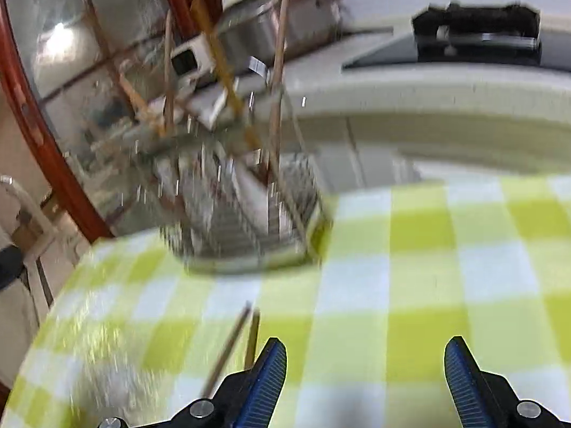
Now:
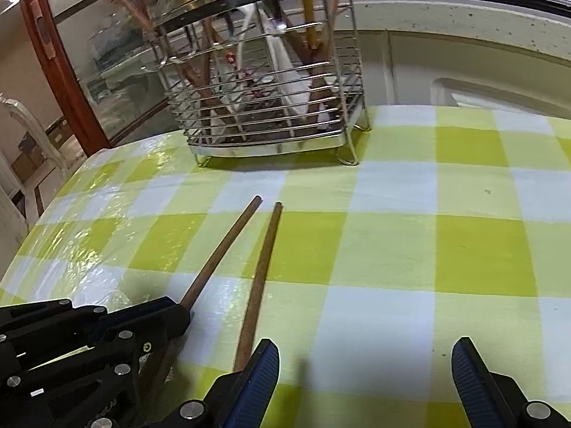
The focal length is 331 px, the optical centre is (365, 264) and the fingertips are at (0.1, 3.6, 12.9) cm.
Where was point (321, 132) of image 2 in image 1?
[283, 242]
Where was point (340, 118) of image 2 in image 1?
[296, 230]
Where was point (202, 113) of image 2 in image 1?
[182, 230]
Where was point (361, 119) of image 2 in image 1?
[320, 220]
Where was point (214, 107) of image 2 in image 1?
[192, 226]
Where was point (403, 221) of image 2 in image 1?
[359, 321]
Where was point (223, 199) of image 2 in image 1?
[212, 306]
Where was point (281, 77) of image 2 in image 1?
[243, 193]
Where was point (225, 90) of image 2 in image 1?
[197, 212]
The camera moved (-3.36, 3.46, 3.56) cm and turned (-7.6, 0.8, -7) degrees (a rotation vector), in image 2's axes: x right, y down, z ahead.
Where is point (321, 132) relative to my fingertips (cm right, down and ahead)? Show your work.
Same point in image 1: (283, 242)
Lens distortion: too large to triangulate
Depth ≈ 22.1 cm
Right of the camera ≈ -3.2 cm
Down from the camera ≈ -9.4 cm
Offset = (right, down, depth) - fingertips = (-3.2, -9.4, 22.1) - (0.1, 3.6, 12.9) = (-3.3, -13.0, 9.2) cm
If I closed now, would that point be between the fingertips? no
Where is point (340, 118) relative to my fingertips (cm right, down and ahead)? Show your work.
Same point in image 1: (296, 230)
Lens distortion: too large to triangulate
Depth ≈ 21.2 cm
Right of the camera ≈ -1.8 cm
Down from the camera ≈ -10.1 cm
Offset = (right, down, depth) - fingertips = (-1.8, -10.1, 21.2) - (0.1, 3.6, 12.9) = (-1.9, -13.7, 8.3) cm
If I closed now, would that point be between the fingertips? no
